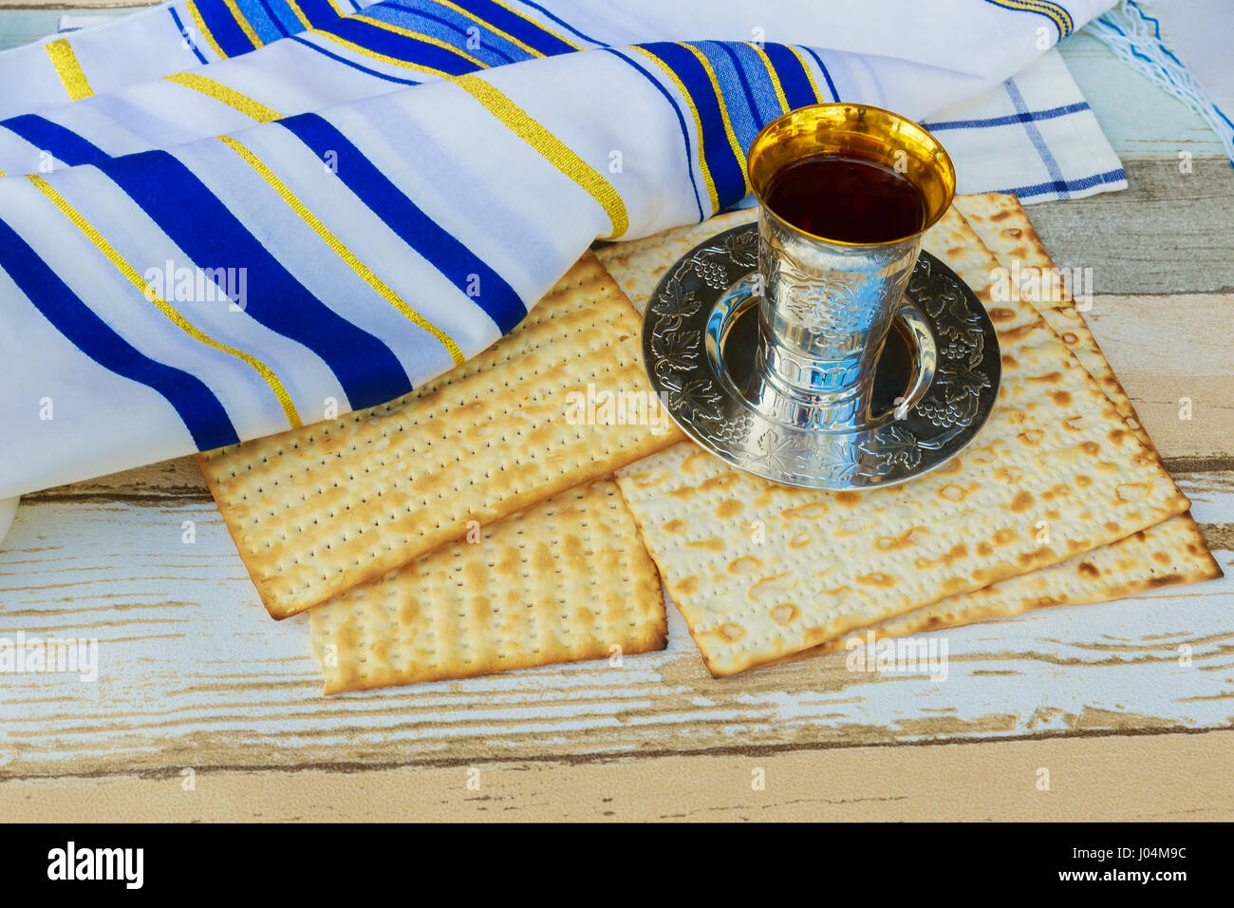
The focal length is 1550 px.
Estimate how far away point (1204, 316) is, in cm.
60.2
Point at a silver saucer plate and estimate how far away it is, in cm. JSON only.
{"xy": [786, 454], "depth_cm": 52.8}
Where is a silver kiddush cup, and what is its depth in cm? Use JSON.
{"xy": [833, 274], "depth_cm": 49.3}
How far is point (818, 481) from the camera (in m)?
0.52
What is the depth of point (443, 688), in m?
0.50
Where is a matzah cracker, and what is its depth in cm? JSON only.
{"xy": [914, 528], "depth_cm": 52.2}
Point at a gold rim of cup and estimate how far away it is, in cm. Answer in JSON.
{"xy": [854, 143], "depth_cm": 52.1}
